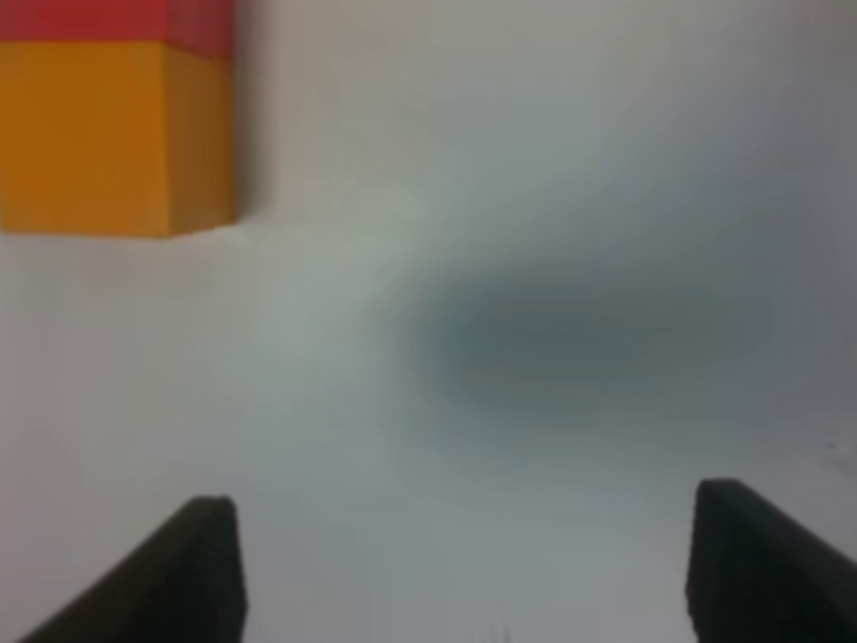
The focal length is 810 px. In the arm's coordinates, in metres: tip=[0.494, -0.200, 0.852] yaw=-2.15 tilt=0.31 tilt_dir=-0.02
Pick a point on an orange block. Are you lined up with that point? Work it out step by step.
Orange block: at (117, 127)
Going straight down, the gripper lands at: (492, 381)
Gap right in the picture ≈ -0.078 m
Gap up in the picture ≈ 0.063 m
Picture right, in the arm's axes = (cos(yaw), sin(yaw)) = (cos(-2.15), sin(-2.15)) = (-0.547, -0.837)
Picture up, in the arm's axes = (-sin(yaw), cos(yaw)) = (0.837, -0.547)
Move = gap right × picture right + gap up × picture up = -0.078 × (-0.547, -0.837) + 0.063 × (0.837, -0.547) = (0.095, 0.031) m
Goal = tip + move = (0.494, -0.200) + (0.095, 0.031) = (0.589, -0.169) m
Length of the move = √(0.095² + 0.031²) = 0.100 m
Lined up (within 0.02 m)? 0.100 ≥ 0.02, so no
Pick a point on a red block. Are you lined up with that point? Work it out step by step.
Red block: at (197, 26)
Going straight down, the gripper lands at: (492, 381)
Gap right in the picture ≈ -0.068 m
Gap up in the picture ≈ 0.087 m
Picture right, in the arm's axes = (cos(yaw), sin(yaw)) = (cos(-2.15), sin(-2.15)) = (-0.547, -0.837)
Picture up, in the arm's axes = (-sin(yaw), cos(yaw)) = (0.837, -0.547)
Move = gap right × picture right + gap up × picture up = -0.068 × (-0.547, -0.837) + 0.087 × (0.837, -0.547) = (0.110, 0.009) m
Goal = tip + move = (0.494, -0.200) + (0.110, 0.009) = (0.604, -0.191) m
Length of the move = √(0.110² + 0.009²) = 0.110 m
Lined up (within 0.02 m)? 0.110 ≥ 0.02, so no
